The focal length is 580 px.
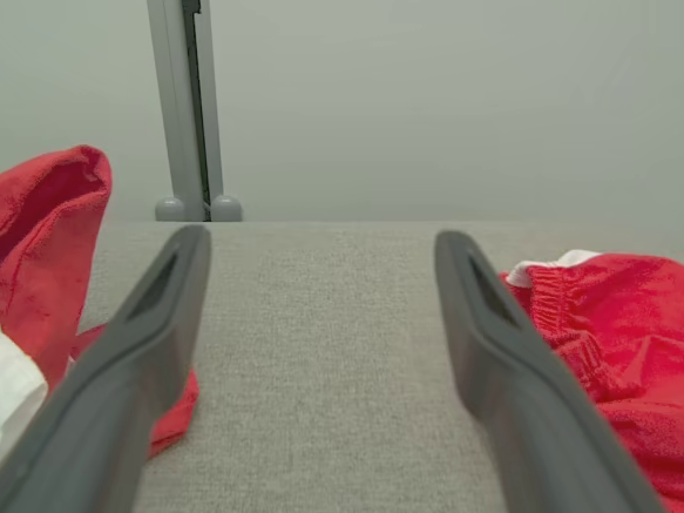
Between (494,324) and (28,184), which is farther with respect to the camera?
(28,184)

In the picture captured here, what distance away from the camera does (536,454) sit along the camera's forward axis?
0.070m

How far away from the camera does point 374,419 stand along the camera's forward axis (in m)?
0.265

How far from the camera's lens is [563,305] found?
280mm

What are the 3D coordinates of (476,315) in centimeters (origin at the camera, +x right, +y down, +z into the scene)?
(2.0, 0.9, 8.8)

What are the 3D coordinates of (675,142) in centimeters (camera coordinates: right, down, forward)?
(39.7, -13.6, 68.1)

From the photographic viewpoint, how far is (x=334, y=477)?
0.788 ft

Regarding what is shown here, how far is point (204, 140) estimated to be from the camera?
699 mm

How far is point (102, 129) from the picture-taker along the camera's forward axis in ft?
2.198

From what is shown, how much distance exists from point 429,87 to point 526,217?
8.40 inches

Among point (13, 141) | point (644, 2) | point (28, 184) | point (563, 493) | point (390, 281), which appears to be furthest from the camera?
point (13, 141)

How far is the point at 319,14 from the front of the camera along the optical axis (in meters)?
0.616

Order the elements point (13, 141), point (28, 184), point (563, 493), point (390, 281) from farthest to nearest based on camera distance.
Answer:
point (13, 141) > point (390, 281) > point (28, 184) > point (563, 493)

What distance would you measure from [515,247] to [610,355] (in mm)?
167

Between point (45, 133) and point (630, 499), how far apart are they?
74.0 cm

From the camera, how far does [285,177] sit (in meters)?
0.717

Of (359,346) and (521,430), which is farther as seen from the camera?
(359,346)

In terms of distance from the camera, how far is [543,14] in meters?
0.615

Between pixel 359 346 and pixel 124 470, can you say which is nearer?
pixel 124 470

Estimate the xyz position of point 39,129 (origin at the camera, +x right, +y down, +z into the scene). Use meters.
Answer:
(-0.362, -0.152, 0.668)

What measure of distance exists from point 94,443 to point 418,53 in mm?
633

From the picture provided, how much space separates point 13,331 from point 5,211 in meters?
0.046

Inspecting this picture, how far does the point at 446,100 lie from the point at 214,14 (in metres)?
0.281
